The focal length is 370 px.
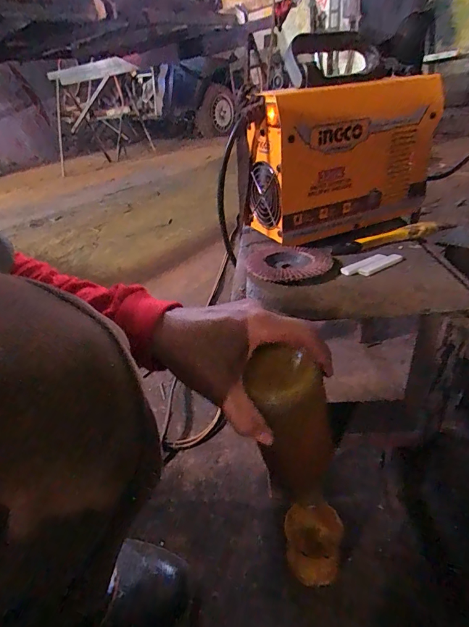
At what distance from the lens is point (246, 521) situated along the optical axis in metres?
0.487

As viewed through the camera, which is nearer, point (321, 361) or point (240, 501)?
point (321, 361)

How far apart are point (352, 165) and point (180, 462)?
484 millimetres

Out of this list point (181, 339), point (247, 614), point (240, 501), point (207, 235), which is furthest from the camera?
point (207, 235)

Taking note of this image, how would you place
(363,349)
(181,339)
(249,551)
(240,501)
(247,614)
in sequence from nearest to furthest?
(181,339) < (247,614) < (249,551) < (240,501) < (363,349)

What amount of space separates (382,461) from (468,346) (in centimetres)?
24.7

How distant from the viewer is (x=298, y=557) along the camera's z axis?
0.385 meters

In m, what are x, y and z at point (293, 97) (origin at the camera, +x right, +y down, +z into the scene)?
(0.066, -0.244, 0.418)

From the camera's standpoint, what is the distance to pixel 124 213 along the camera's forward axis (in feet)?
6.543

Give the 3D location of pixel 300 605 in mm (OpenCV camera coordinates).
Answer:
(72, 317, 406)

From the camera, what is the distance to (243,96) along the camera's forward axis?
1.454ft

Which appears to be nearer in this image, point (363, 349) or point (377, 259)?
point (377, 259)

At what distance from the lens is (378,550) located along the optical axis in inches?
17.40

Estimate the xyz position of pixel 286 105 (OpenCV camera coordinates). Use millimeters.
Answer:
(57, -233, 414)

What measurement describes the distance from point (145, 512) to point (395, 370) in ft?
1.567

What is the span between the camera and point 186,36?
89.11 inches

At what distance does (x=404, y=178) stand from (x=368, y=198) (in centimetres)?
6.7

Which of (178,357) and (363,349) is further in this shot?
(363,349)

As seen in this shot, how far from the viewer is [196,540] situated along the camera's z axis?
0.474m

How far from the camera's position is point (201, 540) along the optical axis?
474 mm

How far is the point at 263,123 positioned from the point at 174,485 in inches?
19.65

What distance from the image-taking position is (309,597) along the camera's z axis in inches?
16.22

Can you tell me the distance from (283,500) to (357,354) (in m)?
0.339
